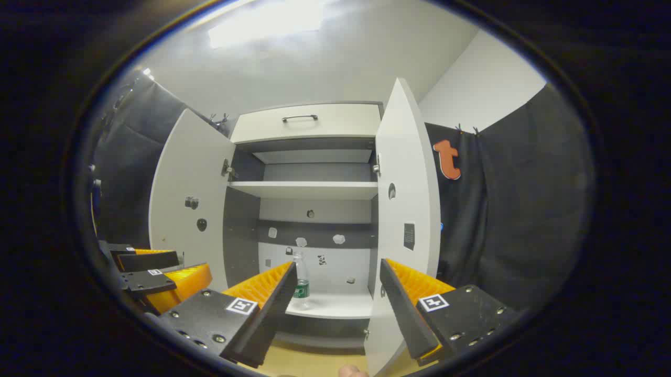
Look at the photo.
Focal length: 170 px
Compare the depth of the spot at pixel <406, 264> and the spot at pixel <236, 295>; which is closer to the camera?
The spot at pixel <236, 295>
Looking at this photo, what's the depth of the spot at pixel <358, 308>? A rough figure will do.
About 465 mm
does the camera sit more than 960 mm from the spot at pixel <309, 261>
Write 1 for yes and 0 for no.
0
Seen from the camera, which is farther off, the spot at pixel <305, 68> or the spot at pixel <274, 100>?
The spot at pixel <274, 100>
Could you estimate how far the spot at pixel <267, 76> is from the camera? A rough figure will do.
About 1305 mm
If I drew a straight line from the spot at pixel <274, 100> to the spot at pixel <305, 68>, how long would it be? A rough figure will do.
About 693 mm
